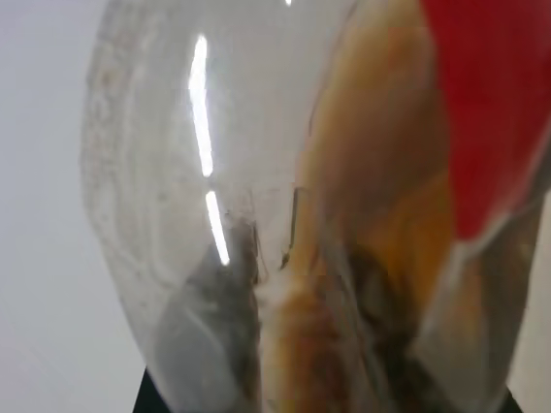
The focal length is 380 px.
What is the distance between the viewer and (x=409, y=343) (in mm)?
74

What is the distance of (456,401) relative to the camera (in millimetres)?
68

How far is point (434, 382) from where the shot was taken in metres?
0.070

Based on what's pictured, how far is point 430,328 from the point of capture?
0.269 feet

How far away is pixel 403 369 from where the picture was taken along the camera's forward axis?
2.84 inches

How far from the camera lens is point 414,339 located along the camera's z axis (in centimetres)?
7.4
